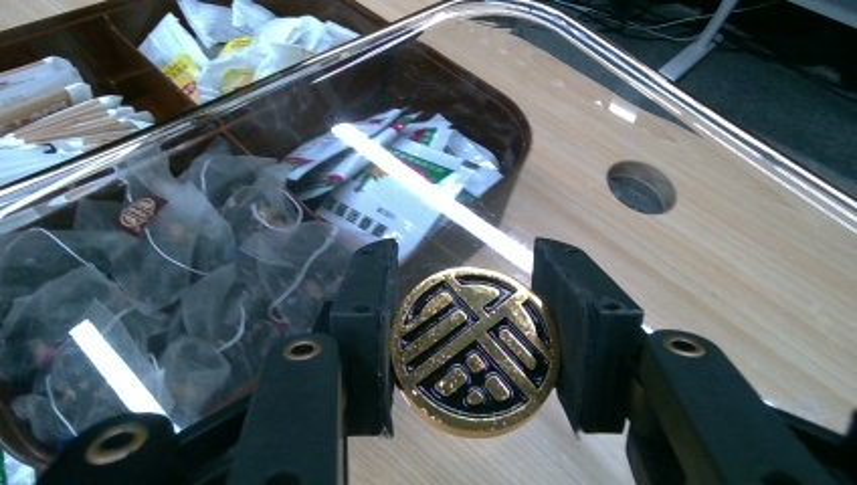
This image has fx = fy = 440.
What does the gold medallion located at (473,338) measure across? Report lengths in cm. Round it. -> 3
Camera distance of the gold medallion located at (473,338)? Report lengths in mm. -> 85
